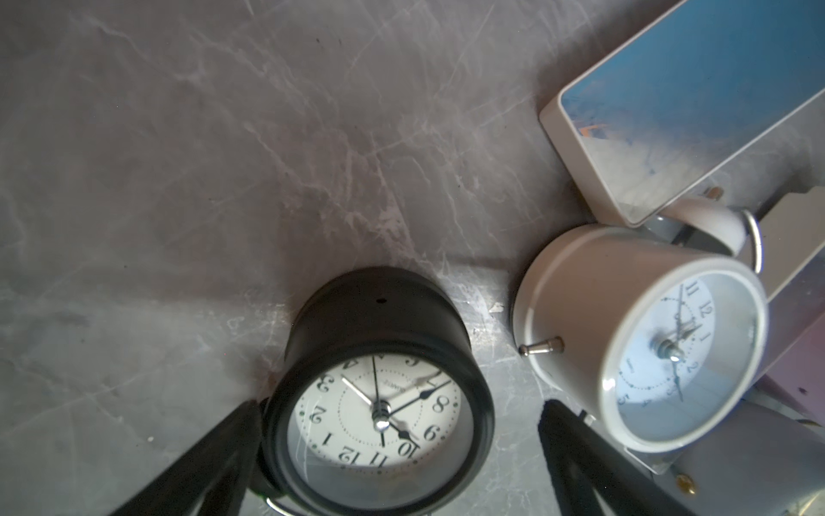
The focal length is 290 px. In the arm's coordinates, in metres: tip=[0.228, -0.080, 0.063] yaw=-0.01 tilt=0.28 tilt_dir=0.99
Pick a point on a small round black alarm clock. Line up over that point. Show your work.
Small round black alarm clock: pixel (374, 312)
Where the gripper would land: (400, 394)
Offset right in the image ≈ -0.008 m
Offset up in the image ≈ 0.029 m
Image right, in the arm's axes = (cos(yaw), sin(yaw)) = (cos(-0.01), sin(-0.01)) = (1.000, -0.010)
Image up, in the arm's axes = (-sin(yaw), cos(yaw)) = (0.010, 1.000)
Move = offset right × image right + offset up × image up = -0.008 × (1.000, -0.010) + 0.029 × (0.010, 1.000) = (-0.008, 0.029) m
Goal = tip + move = (0.228, -0.080) + (-0.008, 0.029) = (0.220, -0.051) m
Length of the move = √((-0.008)² + 0.029²) = 0.030 m
Already lined up (within 0.02 m)? 0.030 ≥ 0.02, so no
